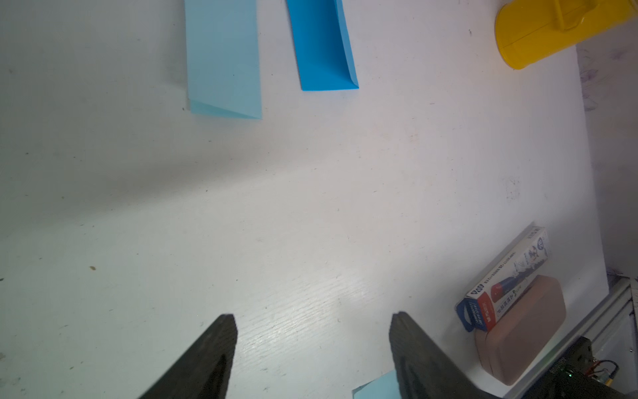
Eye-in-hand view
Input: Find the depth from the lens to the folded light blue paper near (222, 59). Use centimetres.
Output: ~16.7 cm
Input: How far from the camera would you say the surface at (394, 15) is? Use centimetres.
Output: ~26.2 cm
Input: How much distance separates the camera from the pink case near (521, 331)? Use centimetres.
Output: ~29.9 cm
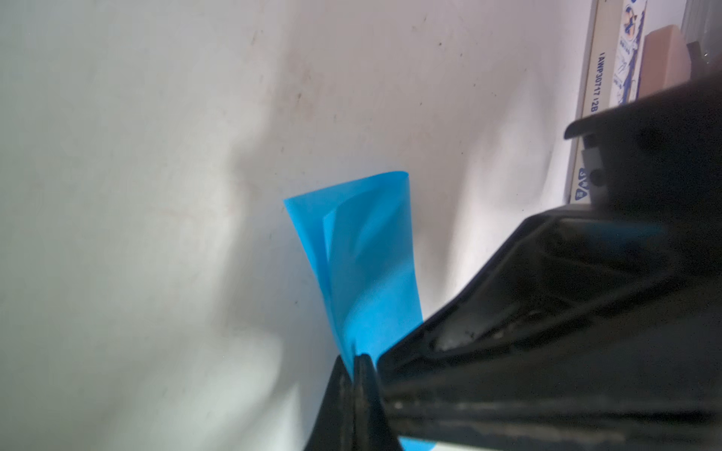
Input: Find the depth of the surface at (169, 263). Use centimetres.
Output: ~7.2 cm
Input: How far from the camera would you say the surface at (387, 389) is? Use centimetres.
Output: ~7.8 cm
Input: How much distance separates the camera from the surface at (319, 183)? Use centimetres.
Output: ~9.3 cm
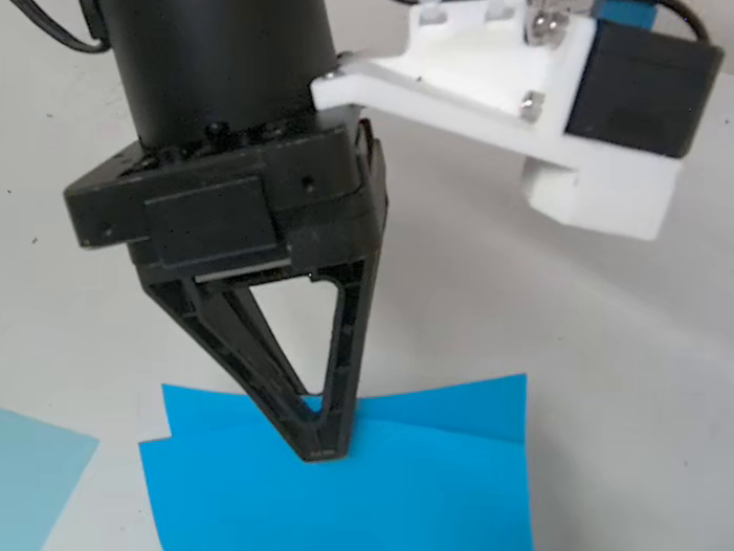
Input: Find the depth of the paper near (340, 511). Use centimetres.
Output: ~23.4 cm
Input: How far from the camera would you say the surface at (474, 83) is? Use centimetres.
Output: ~17.7 cm
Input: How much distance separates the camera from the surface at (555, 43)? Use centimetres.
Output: ~17.3 cm
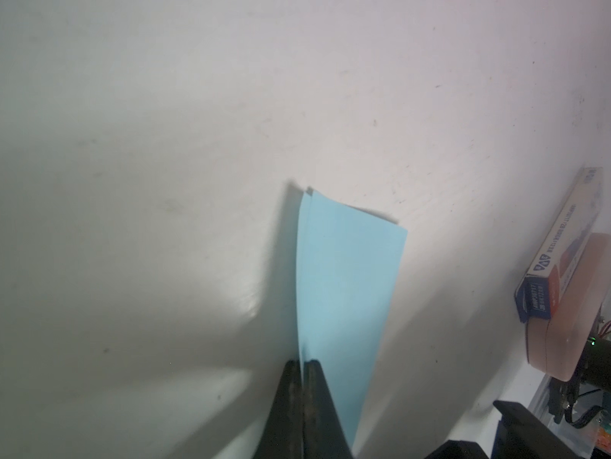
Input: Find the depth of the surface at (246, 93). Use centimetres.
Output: ~7.3 cm
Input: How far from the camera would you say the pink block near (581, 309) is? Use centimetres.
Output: ~24.4 cm
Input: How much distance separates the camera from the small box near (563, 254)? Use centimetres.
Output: ~23.5 cm
